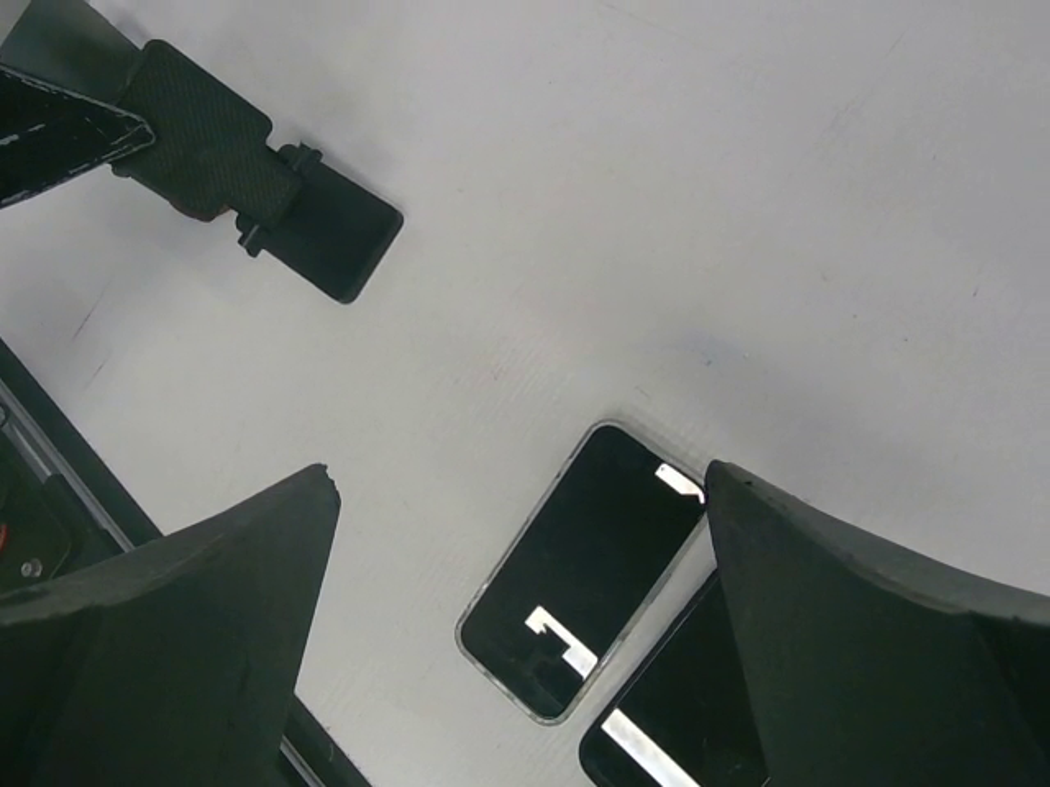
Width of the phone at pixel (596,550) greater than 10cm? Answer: nope
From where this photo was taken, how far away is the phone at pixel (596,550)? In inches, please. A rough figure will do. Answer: 13in
